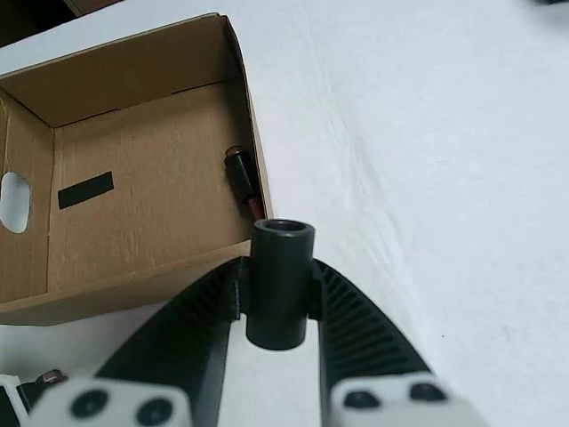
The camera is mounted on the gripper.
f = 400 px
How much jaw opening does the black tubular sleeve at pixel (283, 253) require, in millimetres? Maybe 19 mm.
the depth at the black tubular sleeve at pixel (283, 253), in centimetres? About 12.6 cm.
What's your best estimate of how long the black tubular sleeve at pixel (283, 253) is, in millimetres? Around 44 mm long.
